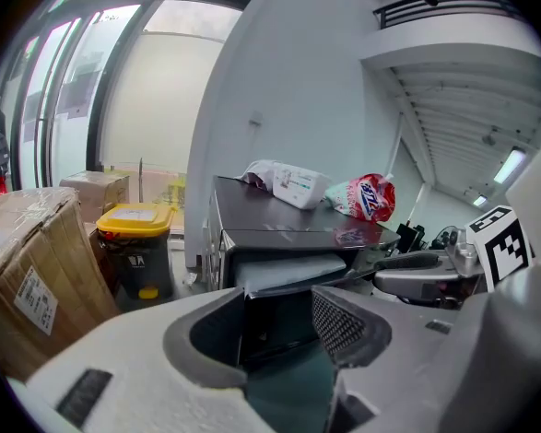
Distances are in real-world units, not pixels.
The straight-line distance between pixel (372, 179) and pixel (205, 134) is 915 mm.
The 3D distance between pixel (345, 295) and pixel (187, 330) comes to 98 mm.
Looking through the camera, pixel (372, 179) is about 432 mm away.
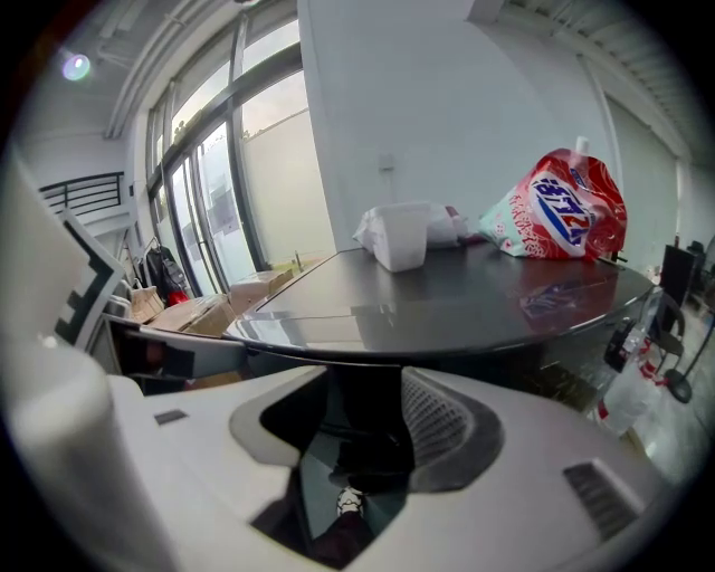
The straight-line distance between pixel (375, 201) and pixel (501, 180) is 721 mm.
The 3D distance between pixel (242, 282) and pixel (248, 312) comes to 1286 mm.
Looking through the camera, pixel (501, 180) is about 686 mm away.
